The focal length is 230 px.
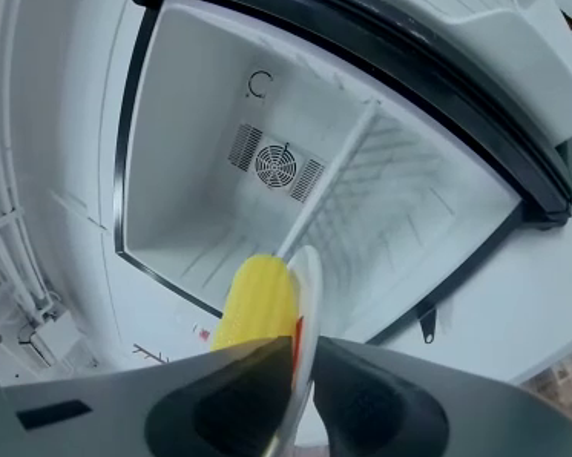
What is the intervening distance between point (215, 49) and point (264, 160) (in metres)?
0.213

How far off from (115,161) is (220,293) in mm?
257

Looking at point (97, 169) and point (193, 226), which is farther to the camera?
point (97, 169)

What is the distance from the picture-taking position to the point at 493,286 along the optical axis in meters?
0.206

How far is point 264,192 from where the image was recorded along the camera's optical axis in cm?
47.2

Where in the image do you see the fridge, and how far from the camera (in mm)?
[209,172], 478 mm

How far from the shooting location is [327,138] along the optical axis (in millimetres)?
391

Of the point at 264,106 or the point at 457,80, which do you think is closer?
the point at 457,80

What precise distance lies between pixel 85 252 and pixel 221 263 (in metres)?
1.985

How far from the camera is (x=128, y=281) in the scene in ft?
5.294

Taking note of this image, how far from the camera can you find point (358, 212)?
444 millimetres

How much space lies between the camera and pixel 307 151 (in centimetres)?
41.0

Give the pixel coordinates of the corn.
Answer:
(258, 299)

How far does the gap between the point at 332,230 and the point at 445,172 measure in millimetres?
245

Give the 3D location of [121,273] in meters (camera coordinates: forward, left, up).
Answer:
(1.589, 1.267, -0.353)

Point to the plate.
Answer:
(304, 309)

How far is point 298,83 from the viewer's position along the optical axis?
35.4cm

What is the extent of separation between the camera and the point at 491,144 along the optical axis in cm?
13.9

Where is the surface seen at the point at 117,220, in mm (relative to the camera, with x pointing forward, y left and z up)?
(322, 264, 12)
